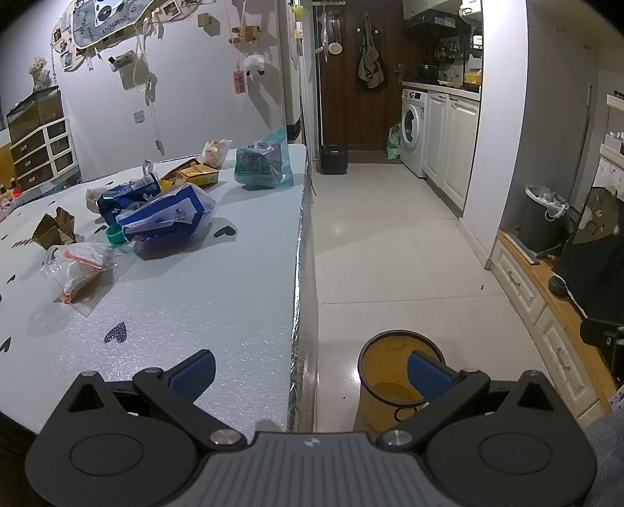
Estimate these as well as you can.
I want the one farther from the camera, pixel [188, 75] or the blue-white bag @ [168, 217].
Pixel [188, 75].
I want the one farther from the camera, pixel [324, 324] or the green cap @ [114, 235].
Pixel [324, 324].
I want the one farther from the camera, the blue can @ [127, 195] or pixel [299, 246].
The blue can @ [127, 195].
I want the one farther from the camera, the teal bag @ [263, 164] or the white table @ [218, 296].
The teal bag.
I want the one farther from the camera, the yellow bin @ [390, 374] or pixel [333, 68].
Pixel [333, 68].
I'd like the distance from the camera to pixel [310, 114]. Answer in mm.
2559 mm.
